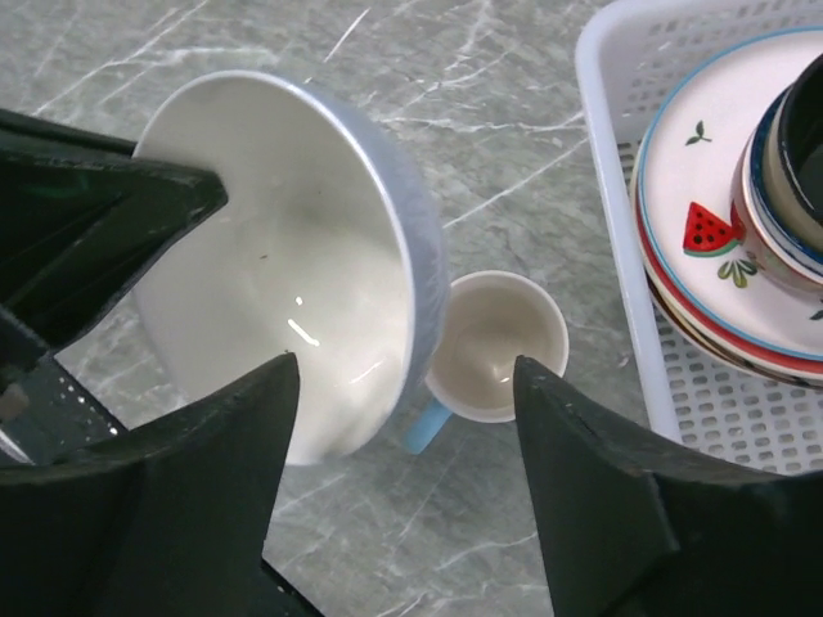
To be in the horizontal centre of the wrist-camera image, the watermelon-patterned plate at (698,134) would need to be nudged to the left.
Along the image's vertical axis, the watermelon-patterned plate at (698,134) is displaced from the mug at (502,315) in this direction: up.
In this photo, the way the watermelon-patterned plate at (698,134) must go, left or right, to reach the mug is left.
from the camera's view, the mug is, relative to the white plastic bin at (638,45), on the left.
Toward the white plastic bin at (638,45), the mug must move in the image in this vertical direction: up.
